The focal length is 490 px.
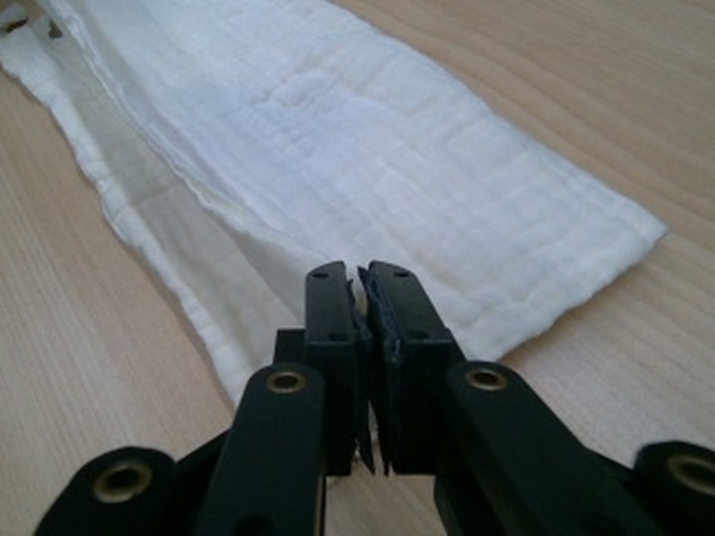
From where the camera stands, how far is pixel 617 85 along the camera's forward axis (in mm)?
204

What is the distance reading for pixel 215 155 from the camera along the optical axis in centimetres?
19.2

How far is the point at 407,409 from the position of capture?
2.93 inches

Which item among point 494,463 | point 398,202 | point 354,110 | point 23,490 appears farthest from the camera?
point 354,110

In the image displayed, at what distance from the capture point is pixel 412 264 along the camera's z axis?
0.532ft

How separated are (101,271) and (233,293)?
53 mm

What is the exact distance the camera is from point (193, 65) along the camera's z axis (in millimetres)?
223

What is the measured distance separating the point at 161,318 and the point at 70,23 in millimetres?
189

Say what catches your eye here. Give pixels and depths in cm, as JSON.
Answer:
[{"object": "cloth", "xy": [347, 144], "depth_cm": 19.0}]

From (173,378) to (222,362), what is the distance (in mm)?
17

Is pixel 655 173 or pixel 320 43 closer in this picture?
pixel 655 173

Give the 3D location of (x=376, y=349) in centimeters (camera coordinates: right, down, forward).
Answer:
(0.3, 1.4, 8.2)

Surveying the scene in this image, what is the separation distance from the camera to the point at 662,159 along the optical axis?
183 millimetres

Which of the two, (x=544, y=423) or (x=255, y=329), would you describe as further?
(x=255, y=329)

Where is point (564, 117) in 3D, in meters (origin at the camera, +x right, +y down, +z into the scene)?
(0.080, -0.059, 0.197)

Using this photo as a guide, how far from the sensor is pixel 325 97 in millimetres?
205

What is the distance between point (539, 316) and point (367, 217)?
6.5 cm

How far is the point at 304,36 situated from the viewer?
22.5 centimetres
